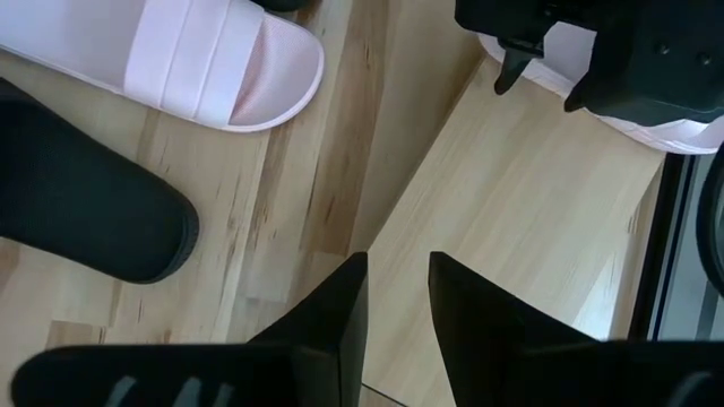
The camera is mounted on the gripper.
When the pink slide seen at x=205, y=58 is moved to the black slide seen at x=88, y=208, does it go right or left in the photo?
left
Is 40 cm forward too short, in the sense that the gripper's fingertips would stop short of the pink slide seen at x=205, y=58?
Nope
